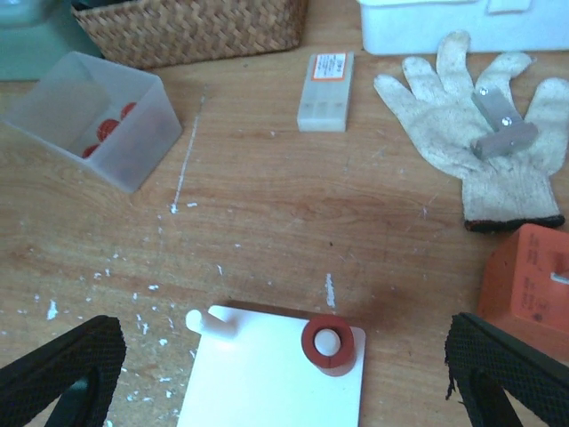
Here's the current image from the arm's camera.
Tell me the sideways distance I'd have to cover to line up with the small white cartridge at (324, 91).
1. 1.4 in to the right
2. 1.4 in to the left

1

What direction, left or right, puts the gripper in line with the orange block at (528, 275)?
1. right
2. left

1

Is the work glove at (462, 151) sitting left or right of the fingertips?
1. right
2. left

1

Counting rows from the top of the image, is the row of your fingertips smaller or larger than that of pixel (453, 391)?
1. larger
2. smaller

2

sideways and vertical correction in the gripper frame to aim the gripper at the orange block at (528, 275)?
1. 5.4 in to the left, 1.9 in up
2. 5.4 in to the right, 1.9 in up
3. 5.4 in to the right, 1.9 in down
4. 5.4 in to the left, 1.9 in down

3

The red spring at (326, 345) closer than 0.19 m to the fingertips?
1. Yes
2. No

1

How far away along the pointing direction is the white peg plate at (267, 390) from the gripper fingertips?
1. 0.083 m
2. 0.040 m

1

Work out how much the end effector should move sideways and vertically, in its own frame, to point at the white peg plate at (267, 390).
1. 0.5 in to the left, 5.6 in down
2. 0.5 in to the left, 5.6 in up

1

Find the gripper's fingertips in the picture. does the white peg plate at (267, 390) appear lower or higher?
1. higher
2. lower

2

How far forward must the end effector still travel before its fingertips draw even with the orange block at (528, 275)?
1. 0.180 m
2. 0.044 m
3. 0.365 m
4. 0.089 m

4

